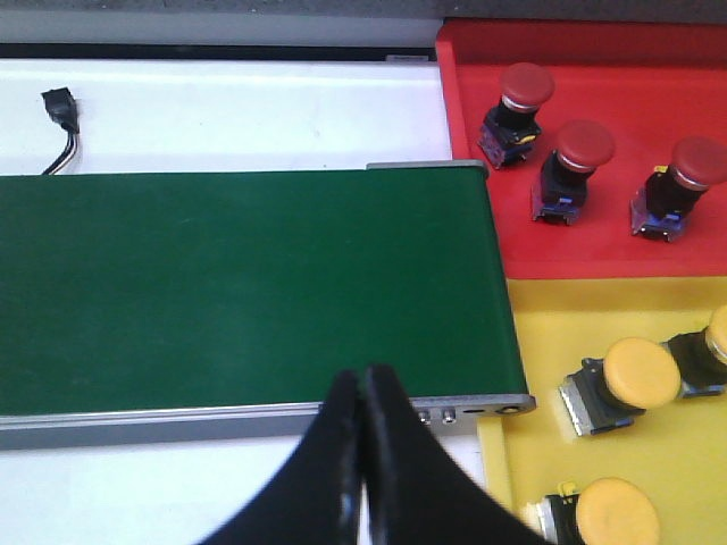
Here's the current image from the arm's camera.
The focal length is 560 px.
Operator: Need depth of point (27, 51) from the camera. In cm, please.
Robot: It's about 49.4 cm away.
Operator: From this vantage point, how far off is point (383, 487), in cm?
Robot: Its depth is about 7.4 cm.
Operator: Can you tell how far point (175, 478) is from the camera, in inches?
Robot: Somewhere near 13.1 in.
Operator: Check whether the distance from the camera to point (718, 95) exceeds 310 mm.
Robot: yep
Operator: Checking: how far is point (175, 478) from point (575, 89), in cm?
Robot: Approximately 44.0 cm.
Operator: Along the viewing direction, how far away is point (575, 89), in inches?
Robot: 19.6 in.
